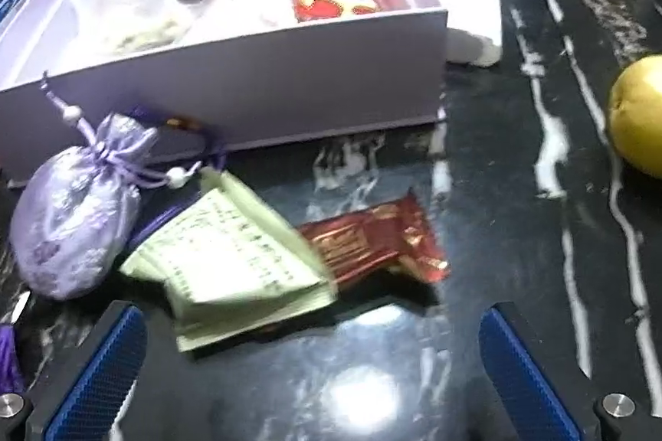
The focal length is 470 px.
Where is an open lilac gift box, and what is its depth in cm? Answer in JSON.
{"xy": [201, 103], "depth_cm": 19.0}
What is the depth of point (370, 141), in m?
0.21
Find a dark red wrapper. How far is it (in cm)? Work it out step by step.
Position in the image: (372, 236)
Endpoints: (327, 266), (435, 234)
Apparent size = √((435 - 327)² + (266 - 234)²) = 113 px
True size ≈ 3.8 cm
Depth = focal length · true size / apparent size = 470 · 3.8 / 113 = 15.8 cm
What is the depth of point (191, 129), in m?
0.20
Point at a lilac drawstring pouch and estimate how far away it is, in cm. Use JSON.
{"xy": [76, 213], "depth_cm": 15.4}
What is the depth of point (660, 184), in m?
0.17
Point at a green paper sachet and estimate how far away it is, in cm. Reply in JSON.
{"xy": [231, 263], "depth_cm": 14.6}
